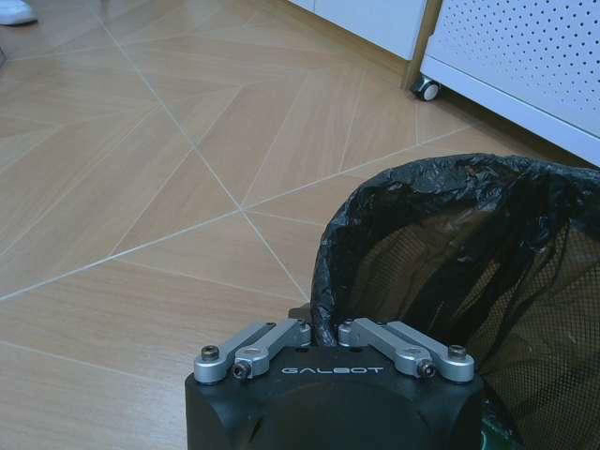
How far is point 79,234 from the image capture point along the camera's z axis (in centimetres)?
53.0

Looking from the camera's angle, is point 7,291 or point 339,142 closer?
point 7,291

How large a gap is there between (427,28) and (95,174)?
0.746 metres

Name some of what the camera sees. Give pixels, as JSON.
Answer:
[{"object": "trash bin", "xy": [470, 272]}]

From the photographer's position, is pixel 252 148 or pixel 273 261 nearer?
pixel 273 261

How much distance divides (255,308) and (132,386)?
0.155 metres

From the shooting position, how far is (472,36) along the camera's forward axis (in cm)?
73.5

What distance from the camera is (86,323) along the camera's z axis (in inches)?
16.88

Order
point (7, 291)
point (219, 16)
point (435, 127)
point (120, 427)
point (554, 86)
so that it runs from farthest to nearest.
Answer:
point (219, 16) > point (435, 127) > point (554, 86) > point (7, 291) > point (120, 427)

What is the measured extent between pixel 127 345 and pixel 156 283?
0.288 feet

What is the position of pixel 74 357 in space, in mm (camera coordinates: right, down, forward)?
(-248, 139, 399)

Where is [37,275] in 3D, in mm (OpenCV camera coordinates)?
(-344, 59, 477)

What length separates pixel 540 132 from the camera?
2.267 ft

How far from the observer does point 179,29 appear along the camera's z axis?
115.2 cm

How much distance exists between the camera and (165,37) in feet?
3.595

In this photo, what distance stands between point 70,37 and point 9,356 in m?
1.031

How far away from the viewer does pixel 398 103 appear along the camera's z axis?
2.863 feet

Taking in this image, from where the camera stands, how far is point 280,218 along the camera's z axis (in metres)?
0.576
